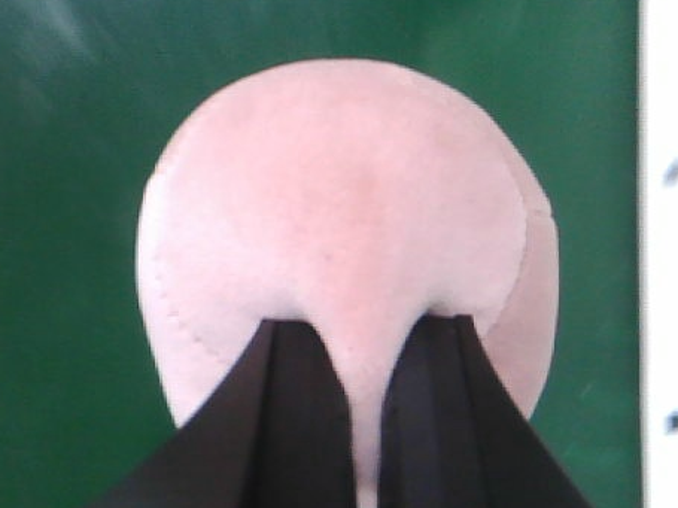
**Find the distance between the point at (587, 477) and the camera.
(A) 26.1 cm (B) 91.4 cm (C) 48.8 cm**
(A)

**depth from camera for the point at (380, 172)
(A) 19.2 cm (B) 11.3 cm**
(B)

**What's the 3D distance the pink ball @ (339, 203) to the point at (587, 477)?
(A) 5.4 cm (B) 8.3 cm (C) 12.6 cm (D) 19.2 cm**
(D)

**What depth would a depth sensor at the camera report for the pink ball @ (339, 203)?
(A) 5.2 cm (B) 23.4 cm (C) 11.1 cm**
(C)

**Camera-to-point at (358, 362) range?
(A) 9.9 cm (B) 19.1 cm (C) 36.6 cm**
(A)

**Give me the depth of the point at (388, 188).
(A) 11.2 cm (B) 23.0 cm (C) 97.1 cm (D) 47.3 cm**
(A)

